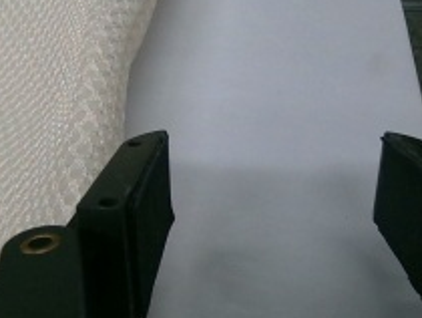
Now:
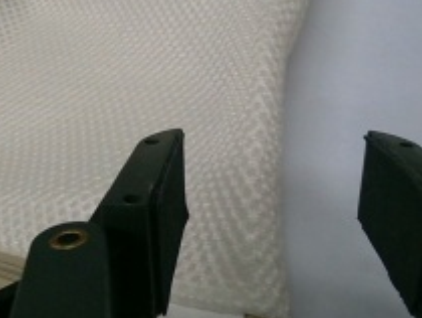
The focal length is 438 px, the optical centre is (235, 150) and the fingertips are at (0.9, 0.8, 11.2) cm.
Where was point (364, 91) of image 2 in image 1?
[231, 84]
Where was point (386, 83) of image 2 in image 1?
[255, 74]
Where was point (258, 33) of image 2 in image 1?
[88, 25]
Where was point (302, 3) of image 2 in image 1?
out of view
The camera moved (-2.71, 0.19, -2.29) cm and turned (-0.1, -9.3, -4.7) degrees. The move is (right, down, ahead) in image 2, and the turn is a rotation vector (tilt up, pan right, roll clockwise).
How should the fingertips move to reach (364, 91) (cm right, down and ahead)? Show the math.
Same point in image 1: (231, 84)
Lens distortion: small
Without the rotation = (231, 84) rotated by (0.1, 9.3, 4.7) degrees = (308, 85)
Shift in x = 308 - 364 = -56 px
Pixels from centre = 308 - 235 = 73 px
Depth = (focal length · move right - pixels from centre · move ahead) / shift = (438 · (-2.71) - 73 · (-2.29)) / (-56) = (-1186.98 - (-167.17)) / (-56) = -1019.81 / (-56) = 18.2 cm
Right of the camera = (x - centre x) · depth / focal length = (364 - 235) · 18.2 / 438 = 5.4 cm
Down from the camera = (y - centre y) · depth / focal length = (91 - 150) · 18.2 / 438 = -2.5 cm
Offset = (right, down, depth) - fingertips = (5.4, -2.5, 18.2) - (0.9, 0.8, 11.2) = (4.5, -3.3, 7.0) cm
Would closing now pinch that exact spot? no
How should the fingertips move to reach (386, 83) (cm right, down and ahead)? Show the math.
Same point in image 1: (255, 74)
Lens distortion: small
Without the rotation = (255, 74) rotated by (0.1, 9.3, 4.7) degrees = (334, 76)
Shift in x = 334 - 386 = -52 px
Pixels from centre = 334 - 235 = 99 px
Depth = (focal length · move right - pixels from centre · move ahead) / shift = (438 · (-2.71) - 99 · (-2.29)) / (-52) = (-1186.98 - (-226.71)) / (-52) = -960.27 / (-52) = 18.5 cm
Right of the camera = (x - centre x) · depth / focal length = (386 - 235) · 18.5 / 438 = 6.4 cm
Down from the camera = (y - centre y) · depth / focal length = (83 - 150) · 18.5 / 438 = -2.8 cm
Offset = (right, down, depth) - fingertips = (6.4, -2.8, 18.5) - (0.9, 0.8, 11.2) = (5.5, -3.6, 7.3) cm
Would closing now pinch that exact spot? no
